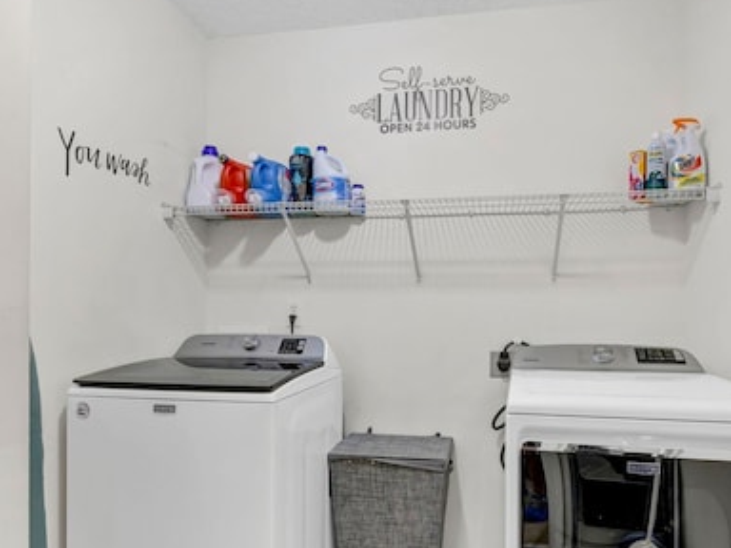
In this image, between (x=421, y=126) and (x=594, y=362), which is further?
(x=421, y=126)

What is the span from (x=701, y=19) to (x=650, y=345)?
1.32 metres

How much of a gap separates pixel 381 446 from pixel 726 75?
191 cm

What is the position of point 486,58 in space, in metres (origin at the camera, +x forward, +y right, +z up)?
(2.36, 0.57, 0.98)

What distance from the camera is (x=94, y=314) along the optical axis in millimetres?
1883

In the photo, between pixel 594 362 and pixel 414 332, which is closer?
pixel 594 362

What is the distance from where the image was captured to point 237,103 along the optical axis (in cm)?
266

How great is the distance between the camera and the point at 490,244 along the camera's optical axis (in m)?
2.28

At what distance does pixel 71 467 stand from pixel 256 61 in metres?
2.00

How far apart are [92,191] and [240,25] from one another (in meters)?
1.18

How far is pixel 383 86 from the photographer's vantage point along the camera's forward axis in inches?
97.1

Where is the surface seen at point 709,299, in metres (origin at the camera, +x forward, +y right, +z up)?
(1.79, 1.31, -0.10)

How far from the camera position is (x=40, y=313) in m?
1.67

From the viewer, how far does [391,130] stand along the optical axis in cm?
243

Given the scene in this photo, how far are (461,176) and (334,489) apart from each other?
1.50m

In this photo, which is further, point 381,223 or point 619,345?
point 381,223

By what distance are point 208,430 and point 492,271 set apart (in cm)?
138

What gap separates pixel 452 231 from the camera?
2331 mm

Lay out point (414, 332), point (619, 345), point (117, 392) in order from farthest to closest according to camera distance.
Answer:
point (414, 332) → point (619, 345) → point (117, 392)

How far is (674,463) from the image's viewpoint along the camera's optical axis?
1.17 m

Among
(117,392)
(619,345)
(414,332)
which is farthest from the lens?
(414,332)

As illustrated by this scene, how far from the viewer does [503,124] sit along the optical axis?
2313mm

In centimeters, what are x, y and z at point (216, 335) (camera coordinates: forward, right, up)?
(223, -64, -28)
